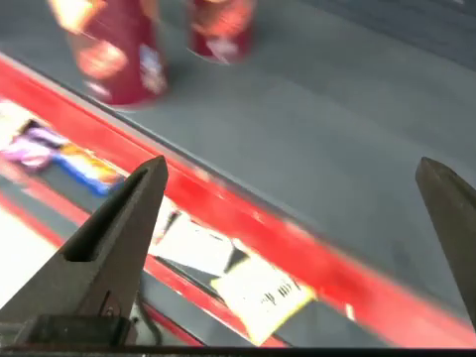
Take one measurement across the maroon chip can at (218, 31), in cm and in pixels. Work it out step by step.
True size ≈ 5.8 cm
Opposite edges: (190, 31), (251, 31)
Apparent size = 251 - 190 = 61 px
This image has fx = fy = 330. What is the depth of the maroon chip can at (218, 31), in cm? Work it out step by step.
Distance from the camera = focal length · true size / apparent size = 330 · 5.8 / 61 = 31.4 cm
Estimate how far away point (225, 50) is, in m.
0.319
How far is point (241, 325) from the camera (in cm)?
57.8
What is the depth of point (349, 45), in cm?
36.8
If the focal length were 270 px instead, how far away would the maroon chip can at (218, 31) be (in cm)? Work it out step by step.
Distance from the camera = focal length · true size / apparent size = 270 · 5.8 / 61 = 25.7 cm
